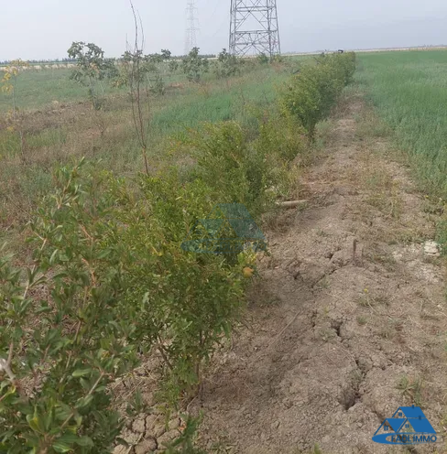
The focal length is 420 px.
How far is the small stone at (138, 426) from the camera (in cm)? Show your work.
Edges: (138, 418), (138, 433)
Real span ≈ 9.1 cm
Span in pixels = 433 − 418 = 15 px
Distance = focal length × real span ÷ span in pixels = 420 × 9.1 ÷ 15 = 254.8 cm
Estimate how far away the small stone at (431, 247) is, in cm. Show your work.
Edges: (423, 247), (439, 247)
Real span ≈ 16.1 cm
Span in pixels = 439 − 423 = 16 px
Distance = focal length × real span ÷ span in pixels = 420 × 16.1 ÷ 16 = 422.6 cm
